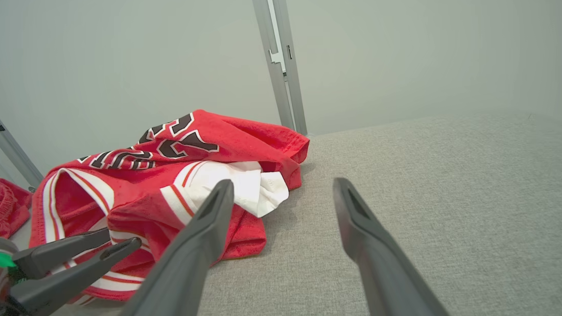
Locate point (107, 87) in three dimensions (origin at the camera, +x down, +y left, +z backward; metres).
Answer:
(-0.217, 0.532, -0.756)

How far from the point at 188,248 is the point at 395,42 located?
0.742 meters

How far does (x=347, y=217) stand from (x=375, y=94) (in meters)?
0.711

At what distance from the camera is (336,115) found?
0.764 meters

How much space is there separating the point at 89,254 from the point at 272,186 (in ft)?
0.599

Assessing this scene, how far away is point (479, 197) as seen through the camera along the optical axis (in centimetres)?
25.7

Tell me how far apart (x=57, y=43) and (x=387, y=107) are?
3.201ft

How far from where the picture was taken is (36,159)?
899 millimetres

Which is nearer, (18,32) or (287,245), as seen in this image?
(287,245)

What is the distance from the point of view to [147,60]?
28.11 inches

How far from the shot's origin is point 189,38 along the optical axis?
2.235 ft

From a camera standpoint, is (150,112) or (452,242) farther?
(150,112)

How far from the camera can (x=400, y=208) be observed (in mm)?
265

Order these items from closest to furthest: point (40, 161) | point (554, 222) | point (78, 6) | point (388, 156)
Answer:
point (554, 222) → point (388, 156) → point (78, 6) → point (40, 161)

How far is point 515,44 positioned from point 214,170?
816 millimetres

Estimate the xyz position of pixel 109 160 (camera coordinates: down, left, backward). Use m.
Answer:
(0.003, 0.186, -0.266)

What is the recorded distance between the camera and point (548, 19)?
0.595 metres

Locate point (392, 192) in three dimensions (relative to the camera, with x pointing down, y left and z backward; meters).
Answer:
(0.040, -0.127, -0.287)

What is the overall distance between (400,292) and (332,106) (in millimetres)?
726

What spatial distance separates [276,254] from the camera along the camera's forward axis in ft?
0.798

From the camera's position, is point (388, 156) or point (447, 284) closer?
point (447, 284)

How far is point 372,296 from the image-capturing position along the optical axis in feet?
0.229

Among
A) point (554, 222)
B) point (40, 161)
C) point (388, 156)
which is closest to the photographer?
point (554, 222)
